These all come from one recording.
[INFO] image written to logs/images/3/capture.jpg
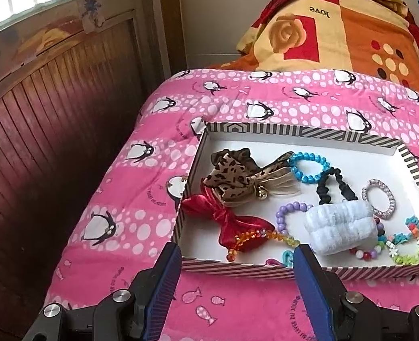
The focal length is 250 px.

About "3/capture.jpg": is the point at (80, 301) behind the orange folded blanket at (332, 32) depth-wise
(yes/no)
No
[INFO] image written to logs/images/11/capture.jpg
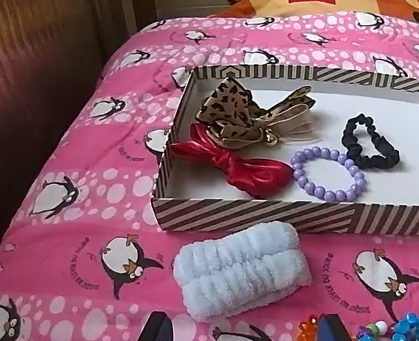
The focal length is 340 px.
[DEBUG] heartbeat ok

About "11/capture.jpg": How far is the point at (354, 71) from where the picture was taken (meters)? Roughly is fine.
0.38
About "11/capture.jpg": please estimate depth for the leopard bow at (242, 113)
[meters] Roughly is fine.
0.31
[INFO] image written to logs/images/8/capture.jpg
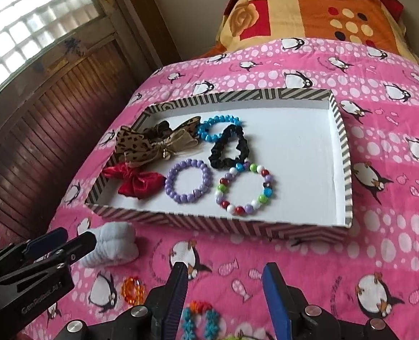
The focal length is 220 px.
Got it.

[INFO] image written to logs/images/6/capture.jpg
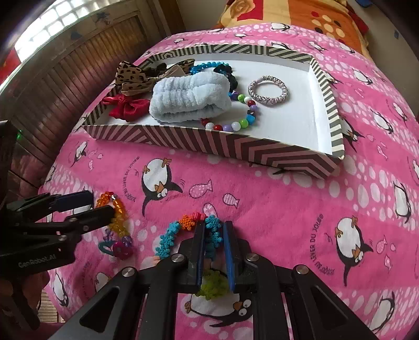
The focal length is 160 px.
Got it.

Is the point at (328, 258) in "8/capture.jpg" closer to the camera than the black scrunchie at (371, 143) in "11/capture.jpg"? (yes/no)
Yes
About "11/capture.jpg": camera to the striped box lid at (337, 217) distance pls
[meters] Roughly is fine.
0.23
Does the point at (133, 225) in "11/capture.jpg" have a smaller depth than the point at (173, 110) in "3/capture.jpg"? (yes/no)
Yes
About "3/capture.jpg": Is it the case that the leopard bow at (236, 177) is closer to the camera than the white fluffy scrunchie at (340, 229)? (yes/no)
No
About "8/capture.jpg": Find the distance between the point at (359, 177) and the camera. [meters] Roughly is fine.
0.22
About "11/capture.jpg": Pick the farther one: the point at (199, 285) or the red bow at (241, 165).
red bow at (241, 165)
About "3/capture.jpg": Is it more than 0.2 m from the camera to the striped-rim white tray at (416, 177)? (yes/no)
Yes
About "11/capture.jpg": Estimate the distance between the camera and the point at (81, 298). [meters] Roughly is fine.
0.23
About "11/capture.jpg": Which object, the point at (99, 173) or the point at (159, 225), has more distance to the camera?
point at (99, 173)
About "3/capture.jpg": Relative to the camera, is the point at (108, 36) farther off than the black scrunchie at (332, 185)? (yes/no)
Yes
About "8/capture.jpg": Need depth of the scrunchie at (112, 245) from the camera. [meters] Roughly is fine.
0.22
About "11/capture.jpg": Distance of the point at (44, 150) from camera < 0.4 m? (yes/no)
No
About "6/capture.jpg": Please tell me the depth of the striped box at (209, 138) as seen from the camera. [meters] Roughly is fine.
0.12
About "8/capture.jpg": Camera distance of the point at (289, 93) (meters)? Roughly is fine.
0.31
